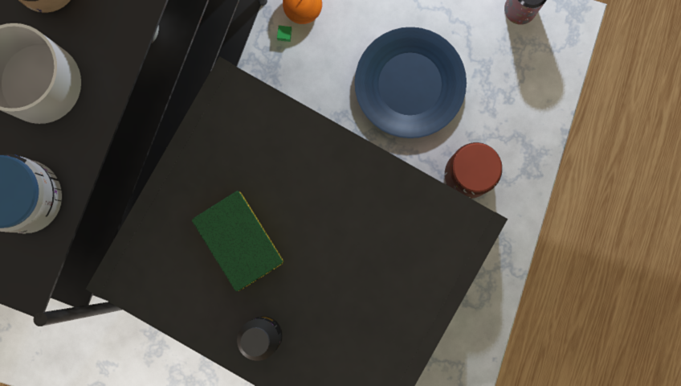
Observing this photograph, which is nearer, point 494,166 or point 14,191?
point 14,191

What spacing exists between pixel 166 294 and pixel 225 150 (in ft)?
0.594

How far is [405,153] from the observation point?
191.4 centimetres

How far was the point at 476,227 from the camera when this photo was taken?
54.60 inches

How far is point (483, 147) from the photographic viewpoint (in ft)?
5.835

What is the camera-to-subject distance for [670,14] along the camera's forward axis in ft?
8.694

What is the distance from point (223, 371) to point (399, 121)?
489mm

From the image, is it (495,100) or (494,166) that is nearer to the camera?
(494,166)

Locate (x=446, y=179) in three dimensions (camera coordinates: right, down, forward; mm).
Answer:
(168, -21, 1877)

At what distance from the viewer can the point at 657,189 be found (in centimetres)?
262.7

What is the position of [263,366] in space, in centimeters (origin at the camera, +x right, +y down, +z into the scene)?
(-9.0, 20.1, 138.0)

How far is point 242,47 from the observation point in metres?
1.919

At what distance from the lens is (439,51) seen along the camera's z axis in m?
1.910

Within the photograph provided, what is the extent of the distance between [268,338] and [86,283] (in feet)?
1.055

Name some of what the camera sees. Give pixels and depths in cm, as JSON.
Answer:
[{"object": "plate", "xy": [410, 82], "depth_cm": 191.7}, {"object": "jar", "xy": [474, 170], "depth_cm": 177.7}]

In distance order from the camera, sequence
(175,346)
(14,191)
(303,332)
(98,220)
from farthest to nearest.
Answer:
(175,346), (98,220), (303,332), (14,191)

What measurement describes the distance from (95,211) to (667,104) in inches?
61.62

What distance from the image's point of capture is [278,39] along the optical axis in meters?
1.913
